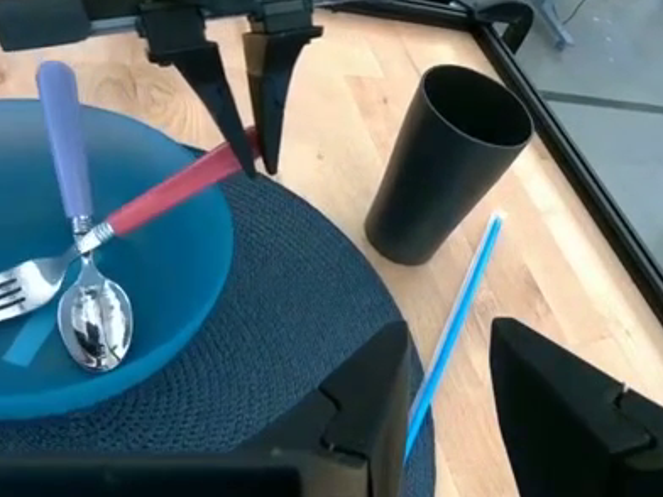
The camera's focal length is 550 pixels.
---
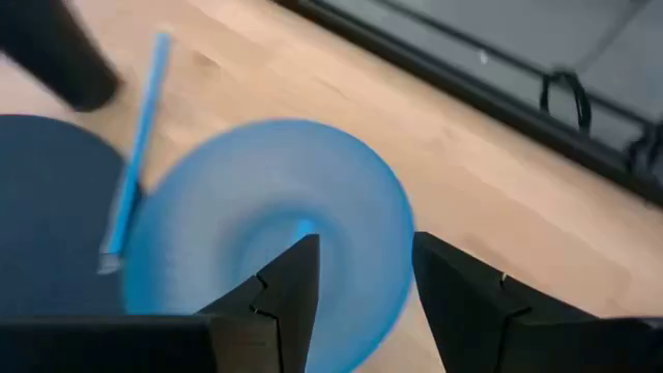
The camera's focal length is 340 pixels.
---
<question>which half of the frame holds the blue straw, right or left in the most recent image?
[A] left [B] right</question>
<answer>[A] left</answer>
